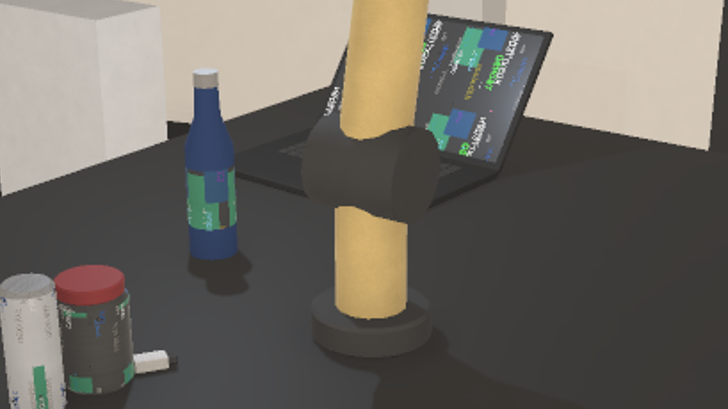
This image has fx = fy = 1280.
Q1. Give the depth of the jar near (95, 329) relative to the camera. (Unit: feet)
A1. 4.0 feet

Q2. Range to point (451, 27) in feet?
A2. 6.5 feet

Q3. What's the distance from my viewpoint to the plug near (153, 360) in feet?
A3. 4.2 feet

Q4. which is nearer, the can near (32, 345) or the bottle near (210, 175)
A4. The can

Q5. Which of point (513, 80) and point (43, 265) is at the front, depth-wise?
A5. Point (43, 265)

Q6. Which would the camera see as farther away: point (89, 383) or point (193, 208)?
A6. Point (193, 208)

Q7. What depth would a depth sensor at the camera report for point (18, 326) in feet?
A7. 3.8 feet

